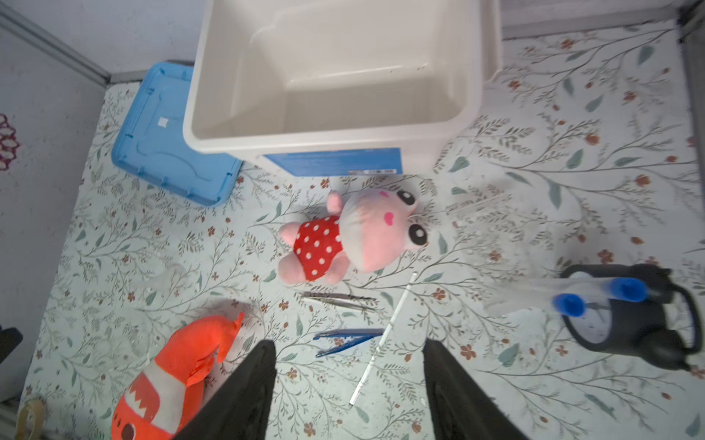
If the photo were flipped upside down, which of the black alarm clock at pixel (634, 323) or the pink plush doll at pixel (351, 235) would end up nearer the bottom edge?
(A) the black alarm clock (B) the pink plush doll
B
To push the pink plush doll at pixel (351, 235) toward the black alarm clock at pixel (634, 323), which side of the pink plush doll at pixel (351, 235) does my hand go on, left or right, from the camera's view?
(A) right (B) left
B
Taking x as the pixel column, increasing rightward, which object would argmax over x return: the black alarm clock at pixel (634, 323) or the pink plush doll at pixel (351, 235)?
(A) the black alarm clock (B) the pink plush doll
A
